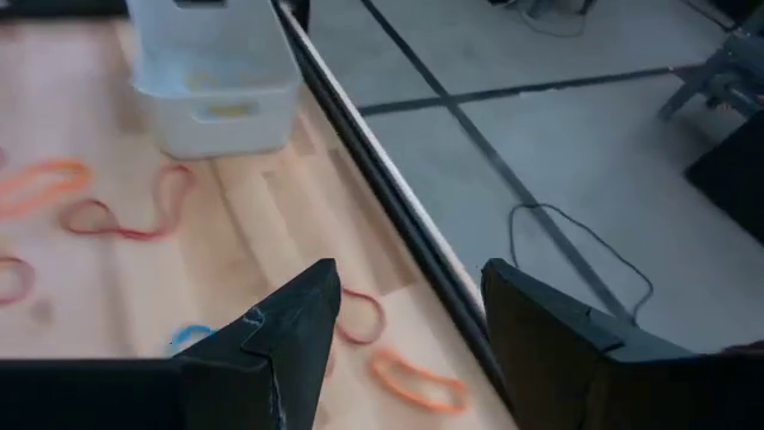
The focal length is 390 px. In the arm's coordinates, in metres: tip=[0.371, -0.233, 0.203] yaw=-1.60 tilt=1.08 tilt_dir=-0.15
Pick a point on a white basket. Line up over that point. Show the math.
White basket: at (216, 79)
Spot straight below the gripper: below the picture
Gap right in the picture ≈ -0.163 m
Gap up in the picture ≈ 0.347 m
Picture right, in the arm's axes = (cos(yaw), sin(yaw)) = (cos(-1.60), sin(-1.60)) = (-0.029, -1.000)
Picture up, in the arm's axes = (-sin(yaw), cos(yaw)) = (1.000, -0.029)
Move = gap right × picture right + gap up × picture up = -0.163 × (-0.029, -1.000) + 0.347 × (1.000, -0.029) = (0.352, 0.153) m
New position = tip + move = (0.371, -0.233) + (0.352, 0.153) = (0.723, -0.080) m
Length of the move = √(0.352² + 0.153²) = 0.384 m
Already lined up (within 0.02 m)? 0.384 ≥ 0.02, so no
